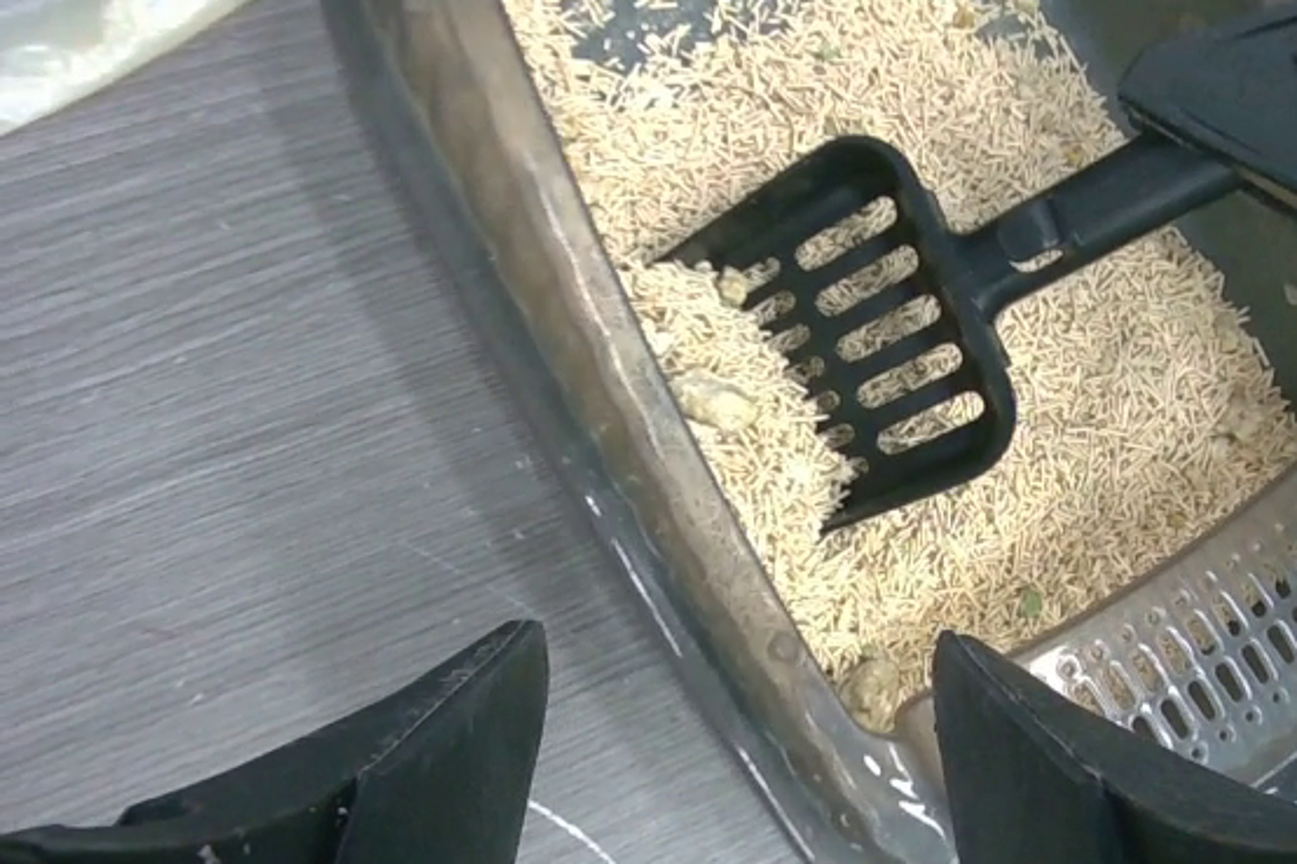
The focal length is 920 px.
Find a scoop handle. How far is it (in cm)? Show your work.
Location: (1153, 179)
Endpoints: (1072, 175), (1111, 250)
Size in the image = sqrt((1111 - 1072)^2 + (250 - 175)^2) = 85 px
Physical size ≈ 2.1 cm
Distance = focal length * physical size / size in the image = 920 * 2.1 / 85 = 22.7 cm
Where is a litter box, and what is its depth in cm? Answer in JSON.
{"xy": [1256, 640], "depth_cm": 25.8}
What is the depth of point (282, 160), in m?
0.276
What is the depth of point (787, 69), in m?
0.305
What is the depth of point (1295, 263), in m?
0.310
